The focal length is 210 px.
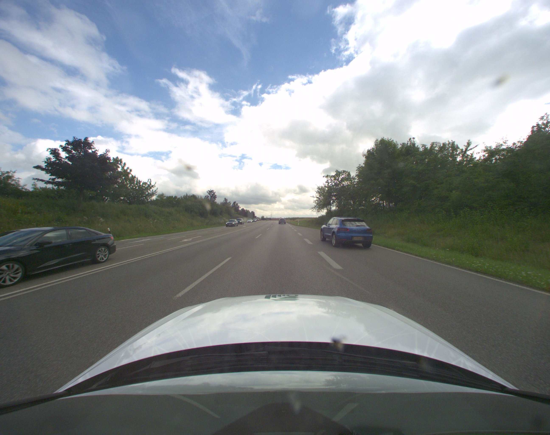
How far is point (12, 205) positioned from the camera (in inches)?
632

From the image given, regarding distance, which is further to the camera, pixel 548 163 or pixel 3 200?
pixel 3 200

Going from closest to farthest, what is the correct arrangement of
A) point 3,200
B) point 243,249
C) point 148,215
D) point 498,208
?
point 243,249
point 498,208
point 3,200
point 148,215

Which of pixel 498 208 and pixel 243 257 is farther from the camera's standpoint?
pixel 498 208

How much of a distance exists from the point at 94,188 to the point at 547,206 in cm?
3493

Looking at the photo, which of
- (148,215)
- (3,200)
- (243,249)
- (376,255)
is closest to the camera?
(376,255)

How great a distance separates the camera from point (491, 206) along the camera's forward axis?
12.4m

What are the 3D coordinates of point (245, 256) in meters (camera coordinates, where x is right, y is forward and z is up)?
(-1.33, 8.26, -1.59)

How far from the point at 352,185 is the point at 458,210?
61.2 ft

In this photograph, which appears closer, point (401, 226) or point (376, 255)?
point (376, 255)

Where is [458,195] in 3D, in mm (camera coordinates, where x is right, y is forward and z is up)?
(12990, 14887, 1507)

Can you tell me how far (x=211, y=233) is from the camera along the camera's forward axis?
22.6m

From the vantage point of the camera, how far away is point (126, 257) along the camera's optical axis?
8664 millimetres

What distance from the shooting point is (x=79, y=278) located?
554 cm

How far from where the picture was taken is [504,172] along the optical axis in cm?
1286

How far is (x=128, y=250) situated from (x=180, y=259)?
487 cm

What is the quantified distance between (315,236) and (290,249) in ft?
24.0

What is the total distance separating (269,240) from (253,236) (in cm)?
353

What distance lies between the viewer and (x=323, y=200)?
42.0m

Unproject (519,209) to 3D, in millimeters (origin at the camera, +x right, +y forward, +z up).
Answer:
(13611, 11625, 347)

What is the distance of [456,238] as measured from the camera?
1173cm

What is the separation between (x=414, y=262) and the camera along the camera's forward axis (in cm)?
716

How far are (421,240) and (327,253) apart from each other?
26.6 feet
